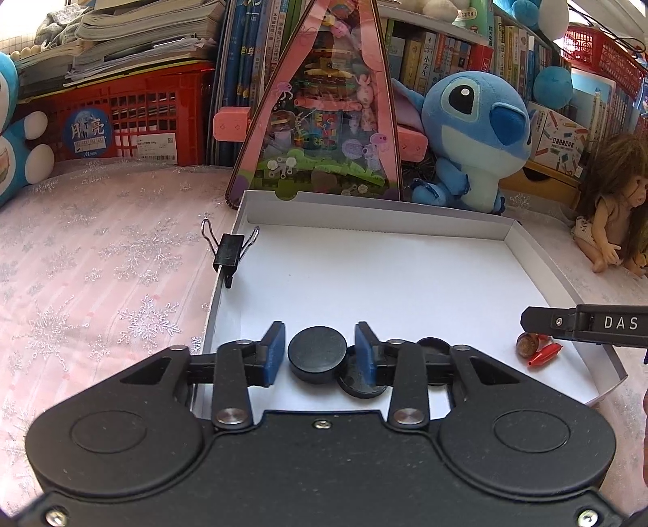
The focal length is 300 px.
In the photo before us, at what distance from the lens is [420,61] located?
1.138 feet

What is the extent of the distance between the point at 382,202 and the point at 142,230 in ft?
0.753

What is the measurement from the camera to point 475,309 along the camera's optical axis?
22.7cm

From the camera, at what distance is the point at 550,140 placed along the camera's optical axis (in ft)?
1.204

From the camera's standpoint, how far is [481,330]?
0.684 ft

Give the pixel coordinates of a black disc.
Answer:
(318,359)

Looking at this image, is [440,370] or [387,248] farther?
[387,248]

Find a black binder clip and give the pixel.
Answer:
(229, 253)

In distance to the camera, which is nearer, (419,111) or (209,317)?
(209,317)

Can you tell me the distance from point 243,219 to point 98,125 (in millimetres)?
297

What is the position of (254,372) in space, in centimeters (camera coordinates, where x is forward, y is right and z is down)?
(9.8, -2.4, 4.1)

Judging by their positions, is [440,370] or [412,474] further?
[440,370]

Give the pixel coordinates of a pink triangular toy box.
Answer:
[324, 122]

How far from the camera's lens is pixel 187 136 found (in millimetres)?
334

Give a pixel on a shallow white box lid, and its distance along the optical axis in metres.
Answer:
(365, 227), 0.292 metres

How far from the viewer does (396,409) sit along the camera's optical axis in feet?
0.206

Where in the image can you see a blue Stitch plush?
[474, 134]

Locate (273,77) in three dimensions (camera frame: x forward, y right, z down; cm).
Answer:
(22.8, -4.2, -15.4)

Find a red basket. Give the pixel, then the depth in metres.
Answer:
(122,122), 0.313 metres

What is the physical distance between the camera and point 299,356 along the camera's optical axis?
0.161m

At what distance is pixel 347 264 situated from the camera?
0.250 m

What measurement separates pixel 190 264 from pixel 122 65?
27.2cm

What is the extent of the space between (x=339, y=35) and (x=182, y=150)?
24.4cm
